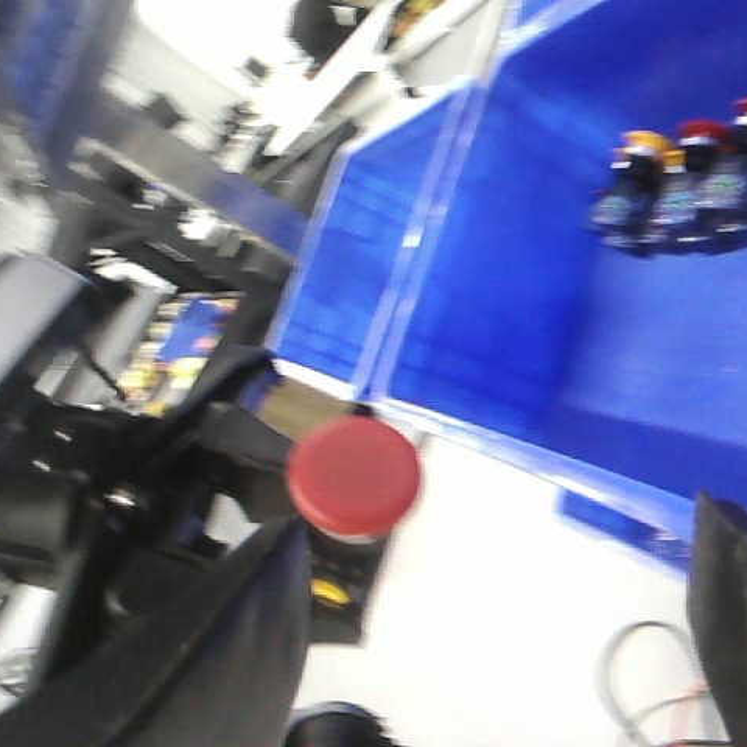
Prompt: Would you say the red button seen at column 355, row 467 is left or right of the gripper?
Response: left

Prompt: How far ahead of the fingertips is the red button seen at column 355, row 467, measured along the gripper's pointing direction in centimetres?
Response: 9.6 cm

